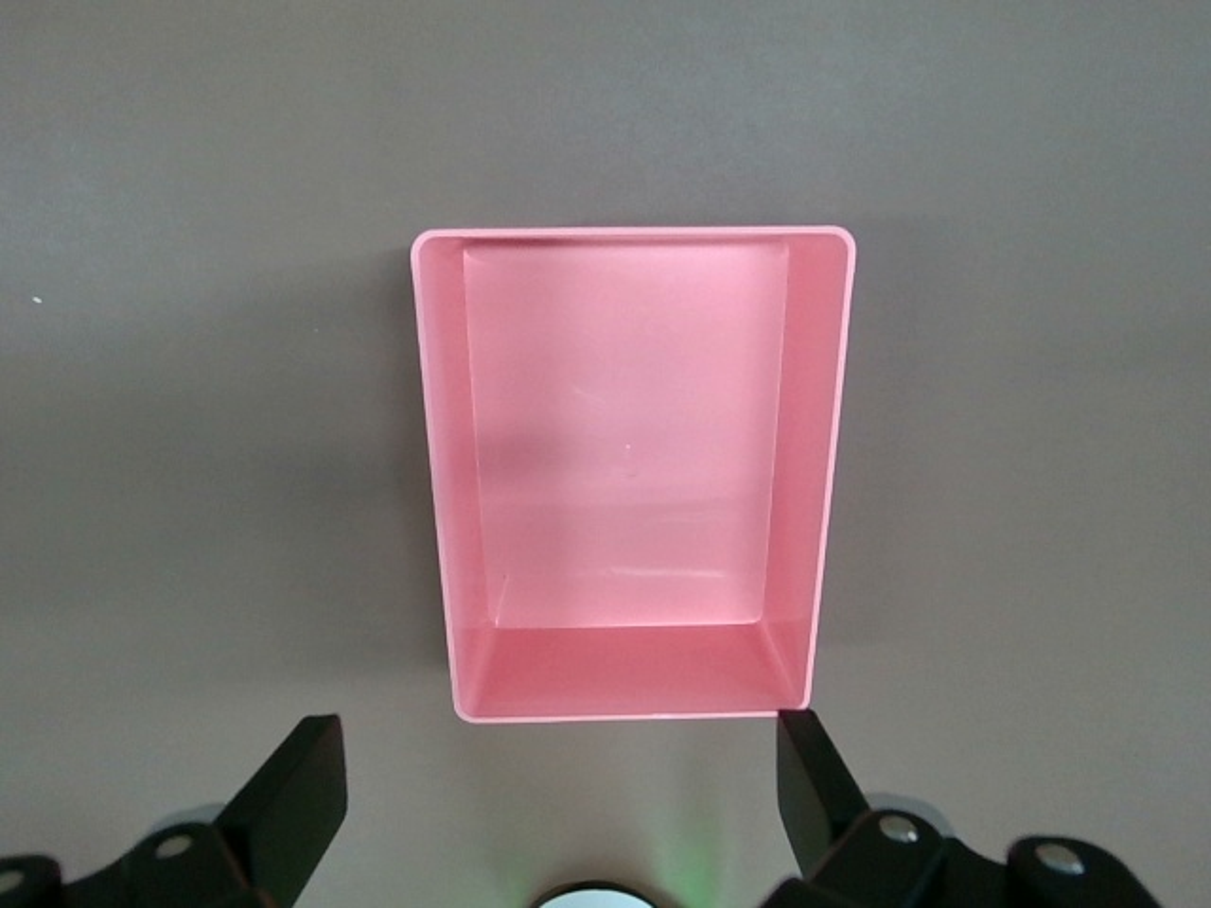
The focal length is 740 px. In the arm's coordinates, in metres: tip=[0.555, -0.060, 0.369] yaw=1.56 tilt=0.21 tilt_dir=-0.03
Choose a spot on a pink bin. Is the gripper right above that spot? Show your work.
Pink bin: at (810, 473)
Going straight down, the gripper lands at: (590, 370)
Offset right in the picture ~ 0.141 m
Offset up in the picture ~ -0.053 m
Picture right, in the arm's axes = (cos(yaw), sin(yaw)) = (cos(1.56), sin(1.56)) = (0.011, 1.000)
Picture up, in the arm's axes = (-sin(yaw), cos(yaw)) = (-1.000, 0.011)
Move = offset right * picture right + offset up * picture up = 0.141 * (0.011, 1.000) + (-0.053) * (-1.000, 0.011) = (0.055, 0.140) m
Target = tip + move = (0.555, -0.060) + (0.055, 0.140) = (0.610, 0.080) m
Distance to move = sqrt(0.055**2 + 0.140**2) = 0.150 m
Lined up (within 0.02 m)? 0.150 >= 0.02, so no
